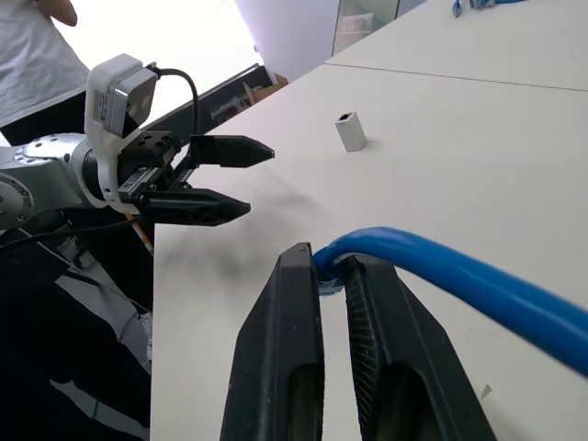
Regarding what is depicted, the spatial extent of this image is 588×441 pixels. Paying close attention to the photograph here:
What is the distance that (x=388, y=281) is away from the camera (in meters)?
0.075

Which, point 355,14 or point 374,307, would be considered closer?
point 374,307

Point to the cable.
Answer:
(440, 266)

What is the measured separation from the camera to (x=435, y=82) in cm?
40.4

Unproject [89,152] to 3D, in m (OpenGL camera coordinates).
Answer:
(-0.164, 0.056, -0.296)

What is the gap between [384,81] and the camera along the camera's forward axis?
476 millimetres

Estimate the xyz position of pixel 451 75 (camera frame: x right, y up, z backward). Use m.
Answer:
(0.180, 0.162, -0.400)

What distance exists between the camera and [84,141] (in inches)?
11.90

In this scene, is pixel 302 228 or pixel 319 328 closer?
pixel 319 328

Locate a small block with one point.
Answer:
[349, 130]

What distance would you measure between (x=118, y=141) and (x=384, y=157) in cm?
22.6

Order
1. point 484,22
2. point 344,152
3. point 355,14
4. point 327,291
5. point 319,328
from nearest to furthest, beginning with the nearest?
point 319,328
point 327,291
point 344,152
point 484,22
point 355,14

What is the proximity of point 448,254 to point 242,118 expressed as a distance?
637 mm

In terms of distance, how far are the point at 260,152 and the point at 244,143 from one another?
0.016m

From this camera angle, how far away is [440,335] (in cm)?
6.6

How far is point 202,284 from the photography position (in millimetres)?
302

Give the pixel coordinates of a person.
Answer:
(37, 54)

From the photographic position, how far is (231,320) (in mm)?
255

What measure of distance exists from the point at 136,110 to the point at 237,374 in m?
0.252

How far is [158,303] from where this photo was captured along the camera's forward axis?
31.1 centimetres
